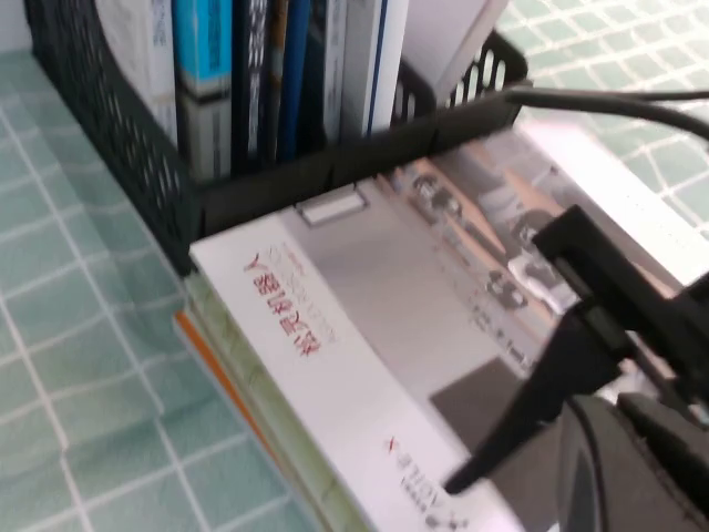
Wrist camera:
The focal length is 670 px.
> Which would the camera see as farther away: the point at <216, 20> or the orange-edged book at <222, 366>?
orange-edged book at <222, 366>
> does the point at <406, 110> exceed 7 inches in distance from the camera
Yes.
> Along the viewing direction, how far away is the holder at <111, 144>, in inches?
17.8
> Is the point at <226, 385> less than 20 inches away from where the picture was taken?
Yes.
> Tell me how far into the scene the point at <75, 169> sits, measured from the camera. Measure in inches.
18.5
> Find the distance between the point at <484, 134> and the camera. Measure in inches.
18.5
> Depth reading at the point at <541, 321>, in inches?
14.8
